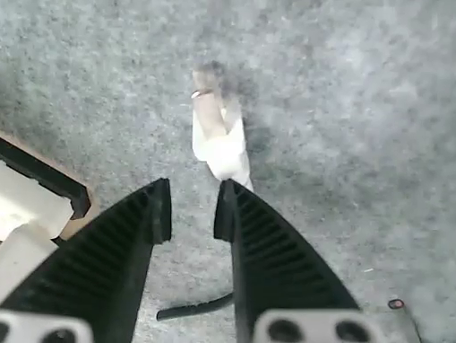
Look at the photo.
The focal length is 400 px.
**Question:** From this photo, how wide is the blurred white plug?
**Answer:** roughly 18 mm

